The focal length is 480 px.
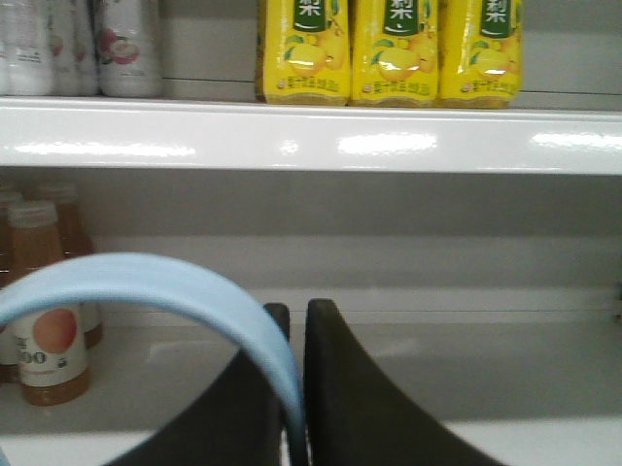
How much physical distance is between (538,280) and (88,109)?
0.639m

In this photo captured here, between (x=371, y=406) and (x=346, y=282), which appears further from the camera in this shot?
(x=346, y=282)

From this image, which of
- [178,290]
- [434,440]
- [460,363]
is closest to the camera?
[434,440]

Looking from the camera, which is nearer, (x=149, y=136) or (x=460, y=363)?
(x=149, y=136)

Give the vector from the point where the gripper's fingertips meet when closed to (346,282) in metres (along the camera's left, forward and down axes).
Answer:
(-0.064, 0.533, 0.062)

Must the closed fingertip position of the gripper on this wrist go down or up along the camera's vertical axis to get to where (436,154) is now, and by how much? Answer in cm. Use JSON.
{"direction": "up", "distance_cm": 6.2}

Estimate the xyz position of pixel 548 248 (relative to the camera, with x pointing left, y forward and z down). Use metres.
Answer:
(-0.344, 0.667, 0.046)

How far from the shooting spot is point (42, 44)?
1.261 ft

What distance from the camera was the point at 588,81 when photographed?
0.610 m

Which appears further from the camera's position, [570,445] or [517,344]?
[517,344]

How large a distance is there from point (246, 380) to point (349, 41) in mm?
292

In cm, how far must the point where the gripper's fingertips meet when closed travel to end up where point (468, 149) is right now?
17.3

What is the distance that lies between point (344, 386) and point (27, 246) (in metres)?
0.466

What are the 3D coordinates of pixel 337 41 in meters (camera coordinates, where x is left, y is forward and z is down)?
(-0.026, 0.320, -0.116)

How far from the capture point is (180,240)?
2.038 feet

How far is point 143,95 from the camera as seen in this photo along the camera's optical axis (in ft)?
1.649

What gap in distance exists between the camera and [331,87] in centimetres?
32.5

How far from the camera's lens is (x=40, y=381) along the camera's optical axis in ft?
1.573

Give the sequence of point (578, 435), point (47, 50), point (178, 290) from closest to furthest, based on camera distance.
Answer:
1. point (178, 290)
2. point (47, 50)
3. point (578, 435)

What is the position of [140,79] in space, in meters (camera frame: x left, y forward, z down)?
(0.163, 0.494, -0.139)

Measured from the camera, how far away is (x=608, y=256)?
676mm

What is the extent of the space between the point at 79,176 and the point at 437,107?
44.2 centimetres

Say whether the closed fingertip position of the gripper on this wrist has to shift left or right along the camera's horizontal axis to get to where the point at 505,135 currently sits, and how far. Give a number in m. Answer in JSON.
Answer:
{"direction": "right", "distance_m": 0.109}

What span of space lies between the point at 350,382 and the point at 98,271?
0.049 meters

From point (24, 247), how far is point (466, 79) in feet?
1.366

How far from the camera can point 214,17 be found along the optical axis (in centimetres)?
57.5

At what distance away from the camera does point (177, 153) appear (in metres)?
0.240
